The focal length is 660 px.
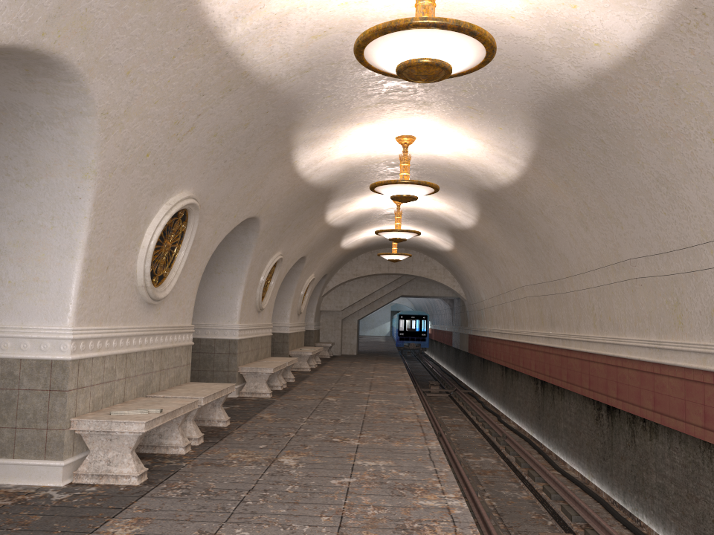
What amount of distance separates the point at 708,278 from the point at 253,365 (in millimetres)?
7634

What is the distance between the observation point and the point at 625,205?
24.1ft

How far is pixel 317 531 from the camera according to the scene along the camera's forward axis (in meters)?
4.22

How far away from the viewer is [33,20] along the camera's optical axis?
139 inches

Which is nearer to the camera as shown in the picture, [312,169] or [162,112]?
[162,112]

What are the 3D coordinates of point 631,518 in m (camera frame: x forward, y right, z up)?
(8.22, 3.42, -3.13)

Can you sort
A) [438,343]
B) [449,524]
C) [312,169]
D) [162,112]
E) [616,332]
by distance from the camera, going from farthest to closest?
[438,343] → [312,169] → [616,332] → [162,112] → [449,524]

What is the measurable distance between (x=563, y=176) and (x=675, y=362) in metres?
2.69

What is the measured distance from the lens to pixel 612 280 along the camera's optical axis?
8648 millimetres

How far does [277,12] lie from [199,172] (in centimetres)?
222

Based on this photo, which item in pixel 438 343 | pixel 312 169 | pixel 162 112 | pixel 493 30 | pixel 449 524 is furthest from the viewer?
pixel 438 343

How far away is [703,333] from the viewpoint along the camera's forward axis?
6355 mm

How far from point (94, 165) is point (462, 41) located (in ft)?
9.32

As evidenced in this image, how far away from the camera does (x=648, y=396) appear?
767cm

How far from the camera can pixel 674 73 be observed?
5.00m

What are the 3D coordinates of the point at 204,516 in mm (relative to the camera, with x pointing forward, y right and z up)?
(4473, -1025, -1682)

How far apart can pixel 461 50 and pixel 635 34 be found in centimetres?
150

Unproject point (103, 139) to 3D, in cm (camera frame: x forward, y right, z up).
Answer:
(486, -186, 94)

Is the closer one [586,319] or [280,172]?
[280,172]

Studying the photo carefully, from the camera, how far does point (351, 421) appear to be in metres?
8.83

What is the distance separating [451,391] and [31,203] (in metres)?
19.2

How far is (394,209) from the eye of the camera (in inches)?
618
